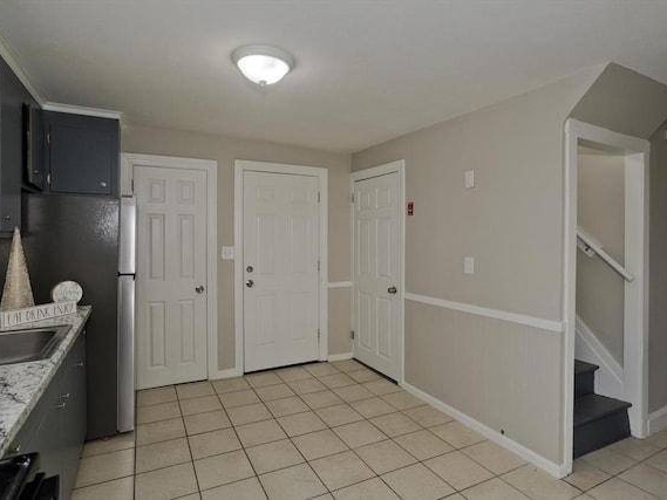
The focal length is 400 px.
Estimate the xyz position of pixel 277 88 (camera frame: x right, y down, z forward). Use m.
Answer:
(-0.35, -1.02, 2.51)

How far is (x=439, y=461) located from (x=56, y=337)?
220 cm

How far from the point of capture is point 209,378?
375 centimetres

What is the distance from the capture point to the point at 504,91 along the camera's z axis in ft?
8.14

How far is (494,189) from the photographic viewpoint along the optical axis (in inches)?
106

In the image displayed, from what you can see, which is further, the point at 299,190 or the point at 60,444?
the point at 299,190

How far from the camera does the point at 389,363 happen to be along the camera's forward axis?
149 inches

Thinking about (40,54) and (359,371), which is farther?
(359,371)

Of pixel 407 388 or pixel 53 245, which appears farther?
pixel 407 388

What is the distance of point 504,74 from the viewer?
2236mm

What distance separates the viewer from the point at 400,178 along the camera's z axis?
11.8ft

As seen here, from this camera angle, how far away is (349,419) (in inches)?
117

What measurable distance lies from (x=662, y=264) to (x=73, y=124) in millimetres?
4358

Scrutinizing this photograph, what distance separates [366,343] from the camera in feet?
13.7

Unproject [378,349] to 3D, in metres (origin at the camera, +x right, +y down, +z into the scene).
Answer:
(0.45, 1.00, 3.98)

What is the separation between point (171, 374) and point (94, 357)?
1098 mm

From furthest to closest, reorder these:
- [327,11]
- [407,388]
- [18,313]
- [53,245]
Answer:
[407,388] > [53,245] > [18,313] > [327,11]

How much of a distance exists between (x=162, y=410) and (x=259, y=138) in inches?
98.1

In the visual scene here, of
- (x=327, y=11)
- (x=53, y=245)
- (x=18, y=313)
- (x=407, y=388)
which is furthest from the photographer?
(x=407, y=388)

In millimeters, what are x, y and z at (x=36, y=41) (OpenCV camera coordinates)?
(-1449, -1020, 1962)

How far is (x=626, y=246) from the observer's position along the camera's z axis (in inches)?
109

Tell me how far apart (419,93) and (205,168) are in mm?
2086

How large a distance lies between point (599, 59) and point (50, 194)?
3.26 metres
